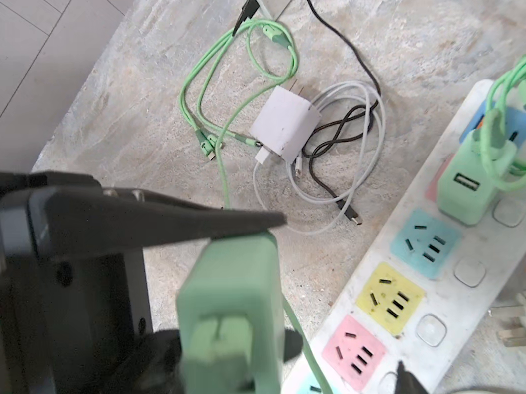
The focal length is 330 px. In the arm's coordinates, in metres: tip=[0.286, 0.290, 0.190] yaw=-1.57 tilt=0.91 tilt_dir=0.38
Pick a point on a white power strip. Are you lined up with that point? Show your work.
White power strip: pixel (435, 269)
Where the gripper would land, going straight down: (286, 392)
Offset right in the image ≈ 0.039 m
Offset up in the image ≈ 0.050 m
Image right, in the arm's axes = (cos(yaw), sin(yaw)) = (cos(-1.57), sin(-1.57)) = (0.001, -1.000)
Image up, in the arm's axes = (-sin(yaw), cos(yaw)) = (1.000, 0.001)
Move = offset right × image right + offset up × image up = 0.039 × (0.001, -1.000) + 0.050 × (1.000, 0.001) = (0.050, -0.039) m
Target = tip + move = (0.286, 0.290) + (0.050, -0.039) = (0.336, 0.251) m
Distance to move = √(0.050² + (-0.039)²) = 0.063 m
Lined up (within 0.02 m)? 0.063 ≥ 0.02, so no
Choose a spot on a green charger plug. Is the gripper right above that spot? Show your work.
Green charger plug: pixel (465, 188)
Where the gripper would land, going straight down: (286, 392)
Offset right in the image ≈ 0.061 m
Offset up in the image ≈ 0.082 m
Image right, in the arm's axes = (cos(yaw), sin(yaw)) = (cos(-1.57), sin(-1.57)) = (0.001, -1.000)
Image up, in the arm's axes = (-sin(yaw), cos(yaw)) = (1.000, 0.001)
Move = offset right × image right + offset up × image up = 0.061 × (0.001, -1.000) + 0.082 × (1.000, 0.001) = (0.082, -0.061) m
Target = tip + move = (0.286, 0.290) + (0.082, -0.061) = (0.368, 0.229) m
Distance to move = √(0.082² + (-0.061)²) = 0.102 m
Lined up (within 0.02 m)? 0.102 ≥ 0.02, so no
